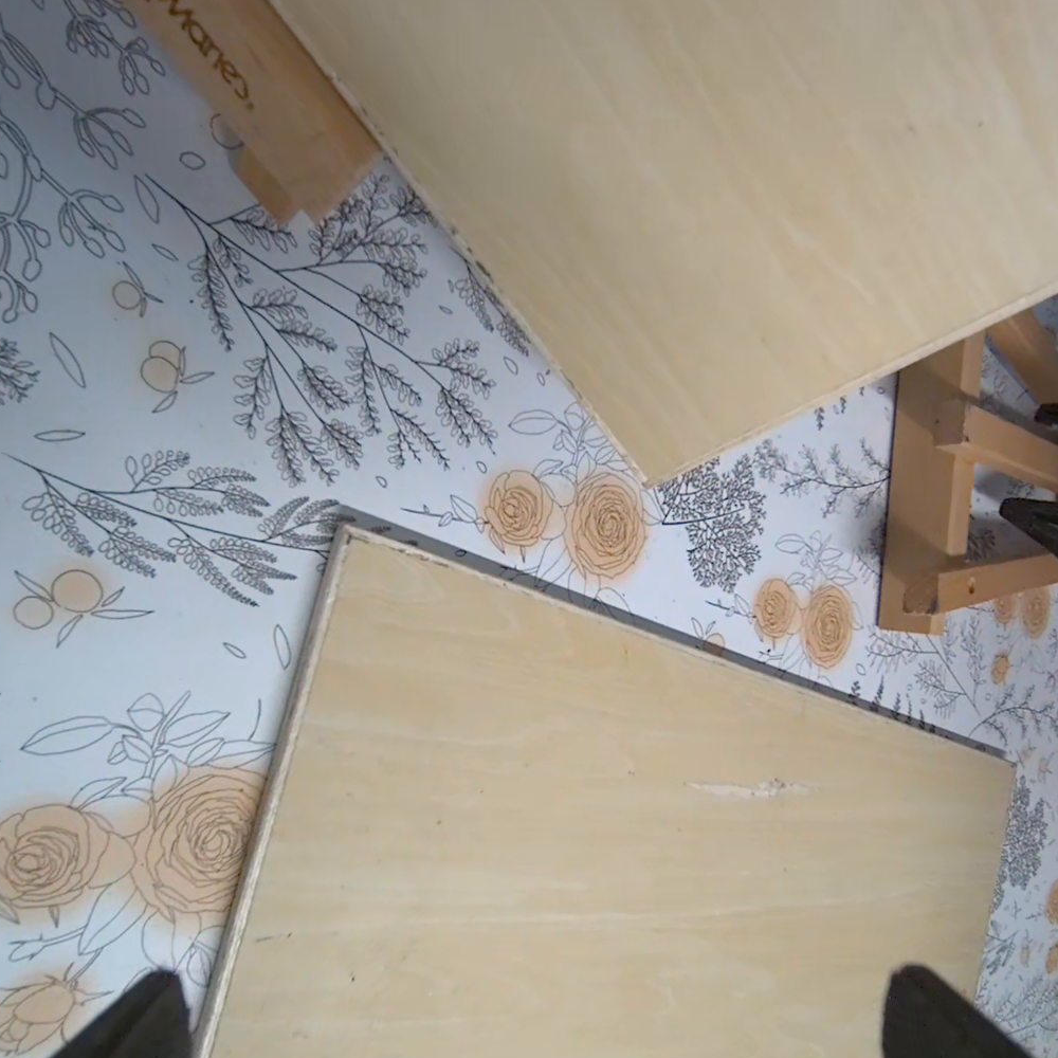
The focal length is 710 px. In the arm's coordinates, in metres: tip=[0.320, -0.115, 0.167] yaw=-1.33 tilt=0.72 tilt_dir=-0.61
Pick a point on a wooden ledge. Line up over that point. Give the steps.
Wooden ledge: at (270, 108)
Going straight down, the gripper lands at: (264, 766)
Gap right in the image ≈ -0.011 m
Gap up in the image ≈ 0.153 m
Image right, in the arm's axes = (cos(yaw), sin(yaw)) = (cos(-1.33), sin(-1.33)) = (0.238, -0.971)
Image up, in the arm's axes = (-sin(yaw), cos(yaw)) = (0.971, 0.238)
Move = gap right * image right + gap up * image up = -0.011 * (0.238, -0.971) + 0.153 * (0.971, 0.238) = (0.146, 0.047) m
Target = tip + move = (0.320, -0.115) + (0.146, 0.047) = (0.466, -0.068) m
Distance to move = sqrt(0.146^2 + 0.047^2) = 0.153 m
Lined up before moving (within 0.02 m)? 0.153 >= 0.02, so no
